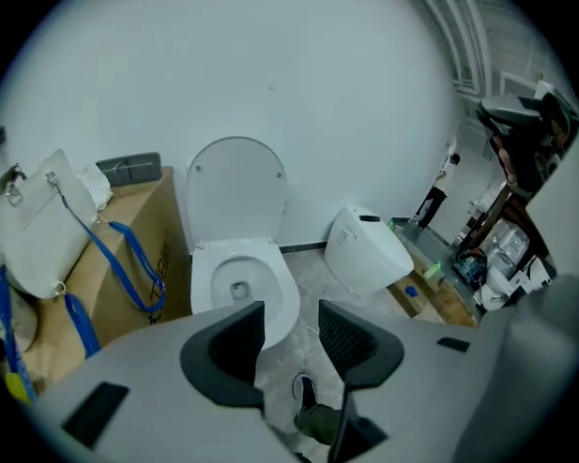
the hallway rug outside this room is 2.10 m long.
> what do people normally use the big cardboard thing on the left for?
a cardboard box is normally used for packing, storing or shipping things.
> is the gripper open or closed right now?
it's open, with a gap between the two black fingers.
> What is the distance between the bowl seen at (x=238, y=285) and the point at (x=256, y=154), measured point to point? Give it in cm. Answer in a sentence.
The vector from the bowl seen at (x=238, y=285) to the point at (x=256, y=154) has a length of 61.1 cm.
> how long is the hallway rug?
2.10 m
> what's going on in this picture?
a wrist camera looks past a black-tipped gripper at a white toilet against a pale wall, with a cardboard box and blue straps on the left and clutter on the right.
